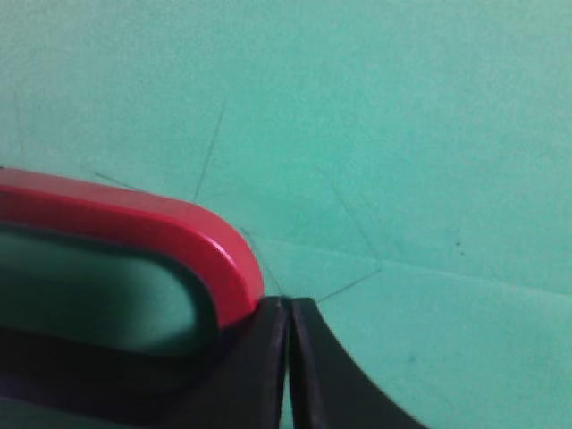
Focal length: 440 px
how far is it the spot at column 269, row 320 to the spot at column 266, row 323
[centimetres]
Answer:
0.2
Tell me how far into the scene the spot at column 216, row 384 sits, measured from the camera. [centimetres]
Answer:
7.6
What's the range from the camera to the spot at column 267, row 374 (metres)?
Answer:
0.078
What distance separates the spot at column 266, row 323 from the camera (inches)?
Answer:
3.8
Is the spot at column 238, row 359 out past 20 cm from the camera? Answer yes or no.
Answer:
No
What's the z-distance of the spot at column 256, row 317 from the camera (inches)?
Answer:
4.0
